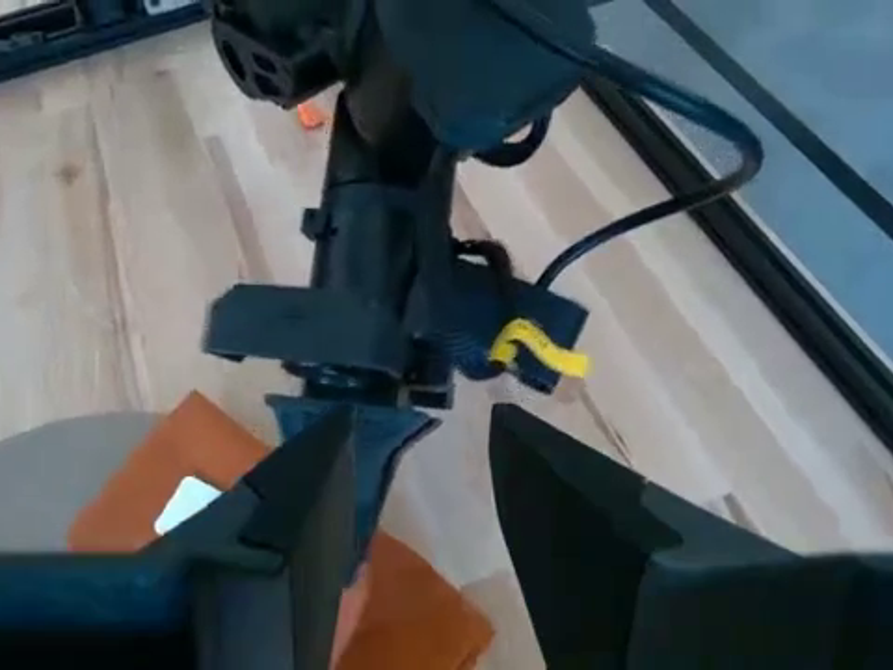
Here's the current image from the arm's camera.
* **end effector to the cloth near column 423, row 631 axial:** 14.5 cm
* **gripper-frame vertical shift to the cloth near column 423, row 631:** down: 20.2 cm
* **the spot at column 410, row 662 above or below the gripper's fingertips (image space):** below
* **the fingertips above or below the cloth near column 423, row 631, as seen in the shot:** above
